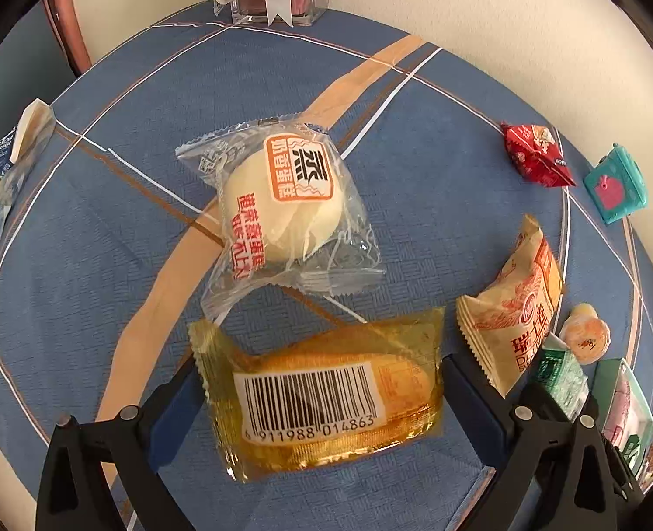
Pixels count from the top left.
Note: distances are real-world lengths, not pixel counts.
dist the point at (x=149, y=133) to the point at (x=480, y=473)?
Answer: 32.6 cm
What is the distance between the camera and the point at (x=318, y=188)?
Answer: 9.8 cm
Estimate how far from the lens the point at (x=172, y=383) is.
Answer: 7.4 cm
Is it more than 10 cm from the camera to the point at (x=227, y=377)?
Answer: Nope
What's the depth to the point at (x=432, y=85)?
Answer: 20.2 cm
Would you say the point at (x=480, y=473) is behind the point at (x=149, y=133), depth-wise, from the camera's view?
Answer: Nope
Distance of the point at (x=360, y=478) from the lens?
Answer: 10.4 cm
